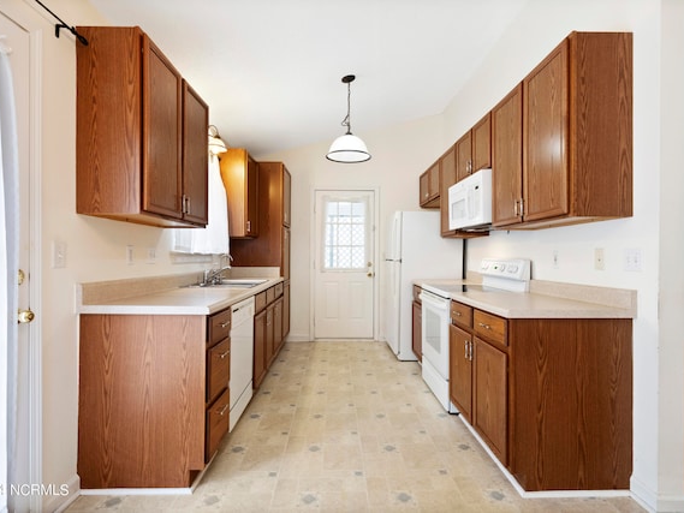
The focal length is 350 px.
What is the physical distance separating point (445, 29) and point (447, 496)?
3.16m

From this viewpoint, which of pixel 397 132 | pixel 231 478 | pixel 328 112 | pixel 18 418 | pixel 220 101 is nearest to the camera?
pixel 18 418

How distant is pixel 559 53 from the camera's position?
5.61 feet

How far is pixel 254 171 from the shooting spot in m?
4.04

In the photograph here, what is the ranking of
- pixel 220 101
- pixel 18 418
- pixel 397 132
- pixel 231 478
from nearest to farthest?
pixel 18 418, pixel 231 478, pixel 220 101, pixel 397 132

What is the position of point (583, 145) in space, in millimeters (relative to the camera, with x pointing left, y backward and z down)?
(-1165, -1656, -532)

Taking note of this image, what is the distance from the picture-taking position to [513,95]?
2.16 metres

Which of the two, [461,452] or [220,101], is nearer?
[461,452]

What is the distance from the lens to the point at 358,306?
478cm

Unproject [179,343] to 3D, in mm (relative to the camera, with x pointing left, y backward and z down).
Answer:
(793, -1715, 424)

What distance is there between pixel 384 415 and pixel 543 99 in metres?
2.26

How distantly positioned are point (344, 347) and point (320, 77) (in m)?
3.05

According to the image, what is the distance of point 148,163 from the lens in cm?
171

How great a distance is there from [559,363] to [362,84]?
286cm

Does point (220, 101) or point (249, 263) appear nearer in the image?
point (220, 101)

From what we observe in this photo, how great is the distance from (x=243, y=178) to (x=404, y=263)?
1961mm

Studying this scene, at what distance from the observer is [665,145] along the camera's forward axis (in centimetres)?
152

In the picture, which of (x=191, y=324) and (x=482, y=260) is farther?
(x=482, y=260)

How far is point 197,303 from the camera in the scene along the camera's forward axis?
6.03 feet

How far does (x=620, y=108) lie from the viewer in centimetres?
166

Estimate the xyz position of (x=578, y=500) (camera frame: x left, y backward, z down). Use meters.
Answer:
(-1.12, -1.63, 1.16)

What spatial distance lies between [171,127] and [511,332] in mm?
2094

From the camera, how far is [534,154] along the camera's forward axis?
1951 millimetres
